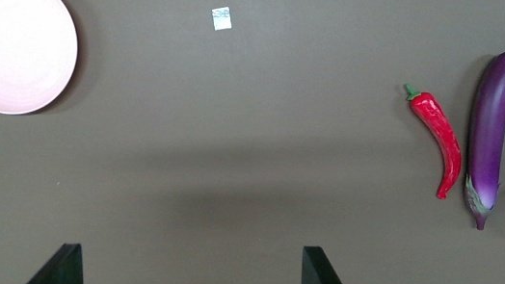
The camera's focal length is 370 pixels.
Determine whether the small white tag is positioned to the right of the gripper in the frame. Answer yes or no.
yes
Vertically, in the gripper's view, how far is the small white tag from the jaws' center line?
up: 16.6 cm
If we only count the gripper's forward direction, how far is the small white tag from the fingertips?
38.1 cm
